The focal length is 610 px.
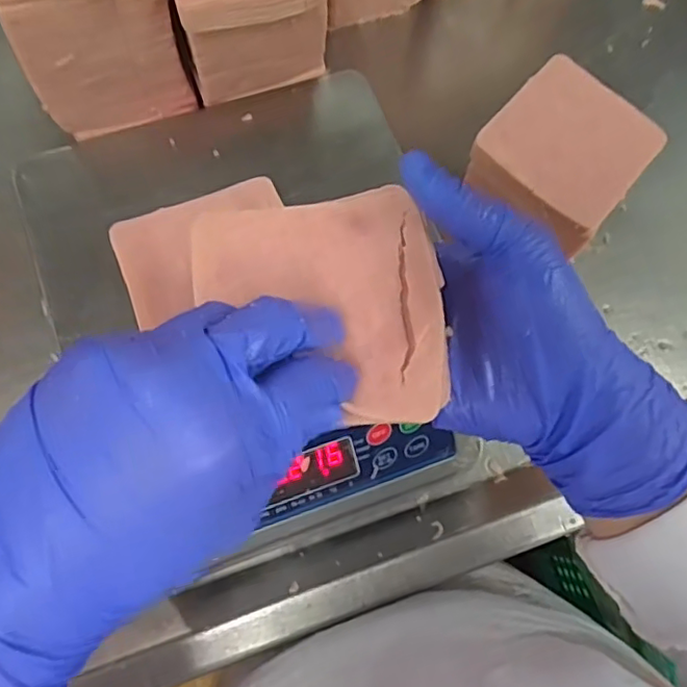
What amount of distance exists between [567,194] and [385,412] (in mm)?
217

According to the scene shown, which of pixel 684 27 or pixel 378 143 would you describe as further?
pixel 684 27

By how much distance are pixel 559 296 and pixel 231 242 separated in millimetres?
124

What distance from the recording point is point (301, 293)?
0.767ft

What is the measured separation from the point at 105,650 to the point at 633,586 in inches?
12.46

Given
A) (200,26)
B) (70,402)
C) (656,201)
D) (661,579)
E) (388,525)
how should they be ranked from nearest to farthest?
(70,402) < (661,579) < (200,26) < (388,525) < (656,201)

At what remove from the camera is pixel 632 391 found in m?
0.227

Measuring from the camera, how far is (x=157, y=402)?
0.484 feet

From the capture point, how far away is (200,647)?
1.299ft

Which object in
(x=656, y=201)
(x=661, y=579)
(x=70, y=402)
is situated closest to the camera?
(x=70, y=402)

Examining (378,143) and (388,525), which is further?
(388,525)

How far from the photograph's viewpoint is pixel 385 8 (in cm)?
55.0

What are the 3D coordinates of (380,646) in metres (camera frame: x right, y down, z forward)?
(0.020, 0.161, 0.325)

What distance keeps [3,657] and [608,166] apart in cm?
37.1

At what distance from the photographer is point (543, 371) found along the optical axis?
0.224 m

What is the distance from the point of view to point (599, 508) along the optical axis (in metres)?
0.244

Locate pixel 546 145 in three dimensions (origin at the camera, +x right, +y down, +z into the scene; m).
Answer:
(0.123, -0.119, 0.368)

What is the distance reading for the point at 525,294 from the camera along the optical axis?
0.220m

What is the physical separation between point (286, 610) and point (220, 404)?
0.961 feet

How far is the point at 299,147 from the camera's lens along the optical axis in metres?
0.373

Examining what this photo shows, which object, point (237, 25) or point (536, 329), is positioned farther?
point (237, 25)

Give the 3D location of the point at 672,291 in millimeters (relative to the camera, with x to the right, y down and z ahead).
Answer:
(269, -42, 500)

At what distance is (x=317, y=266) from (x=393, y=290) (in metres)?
0.031
